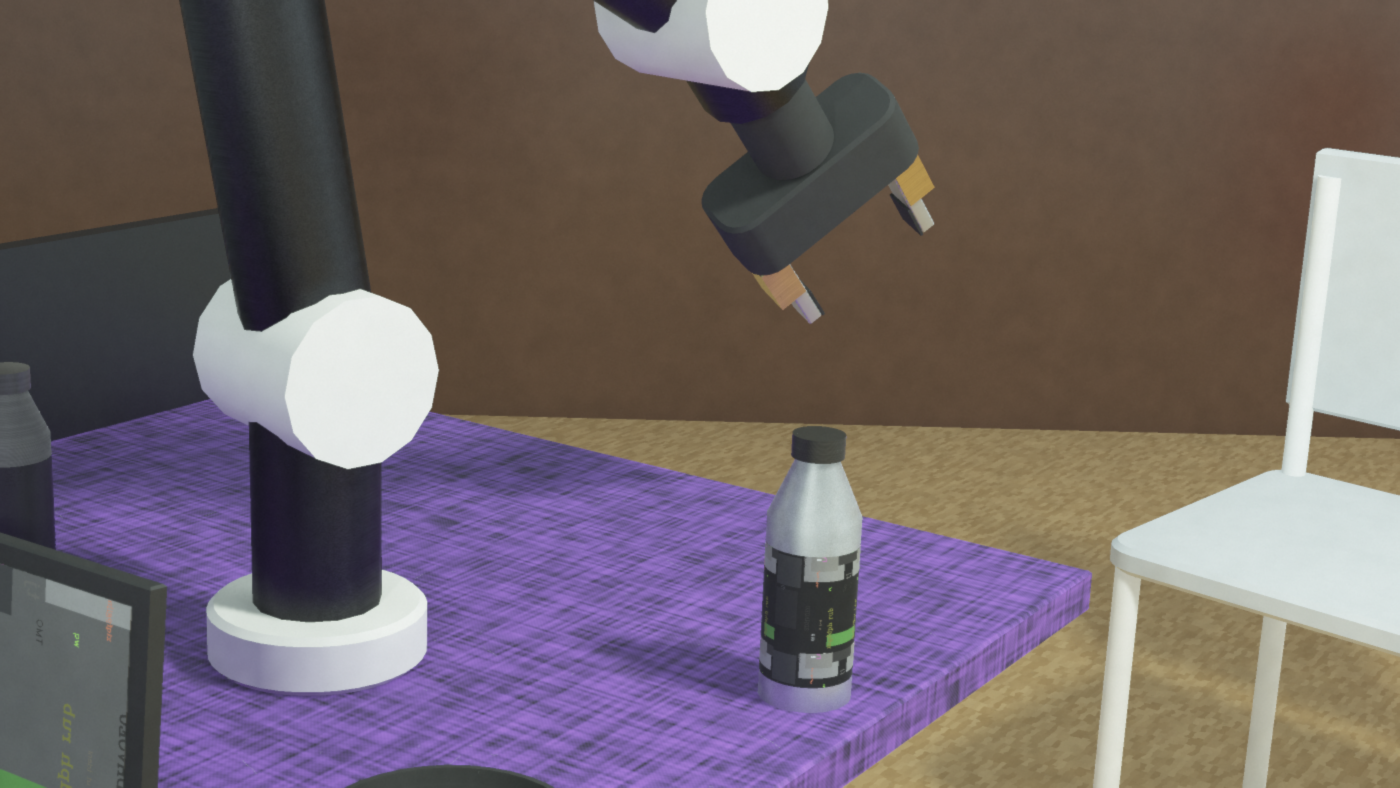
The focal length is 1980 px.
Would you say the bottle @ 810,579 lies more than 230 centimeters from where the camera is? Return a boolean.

false

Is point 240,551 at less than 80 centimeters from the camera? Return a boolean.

false

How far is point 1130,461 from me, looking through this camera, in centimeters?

~400.1 centimeters

